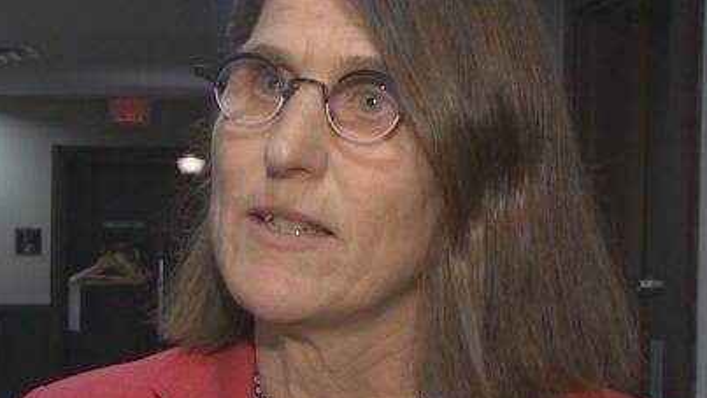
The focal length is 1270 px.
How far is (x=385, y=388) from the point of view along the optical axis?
3.37 ft

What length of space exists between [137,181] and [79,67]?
7.51 feet

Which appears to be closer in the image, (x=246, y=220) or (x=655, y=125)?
(x=246, y=220)

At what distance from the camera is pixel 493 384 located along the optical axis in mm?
989

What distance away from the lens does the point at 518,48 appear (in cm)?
96

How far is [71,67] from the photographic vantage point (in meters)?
7.37

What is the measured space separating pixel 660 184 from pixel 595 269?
2348mm

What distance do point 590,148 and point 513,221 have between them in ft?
7.84

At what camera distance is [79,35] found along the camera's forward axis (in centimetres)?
618

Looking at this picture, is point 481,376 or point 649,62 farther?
point 649,62

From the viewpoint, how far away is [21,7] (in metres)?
5.41

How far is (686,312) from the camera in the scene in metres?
2.61

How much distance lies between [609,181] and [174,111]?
244 inches

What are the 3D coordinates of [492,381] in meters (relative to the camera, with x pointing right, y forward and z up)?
(0.11, 0.99, -0.14)

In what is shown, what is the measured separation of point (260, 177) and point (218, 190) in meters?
0.07

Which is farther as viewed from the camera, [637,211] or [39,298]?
[39,298]

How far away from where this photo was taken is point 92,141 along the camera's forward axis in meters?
9.19

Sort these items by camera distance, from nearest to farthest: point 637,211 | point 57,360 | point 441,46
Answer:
point 441,46
point 637,211
point 57,360

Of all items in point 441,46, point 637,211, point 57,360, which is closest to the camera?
point 441,46

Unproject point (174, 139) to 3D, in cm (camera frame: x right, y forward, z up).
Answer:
(-130, 920, 43)

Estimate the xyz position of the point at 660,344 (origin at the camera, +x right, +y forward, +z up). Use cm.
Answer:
(72, 307, -35)

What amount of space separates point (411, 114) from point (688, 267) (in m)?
1.82

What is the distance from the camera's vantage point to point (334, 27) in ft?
3.08
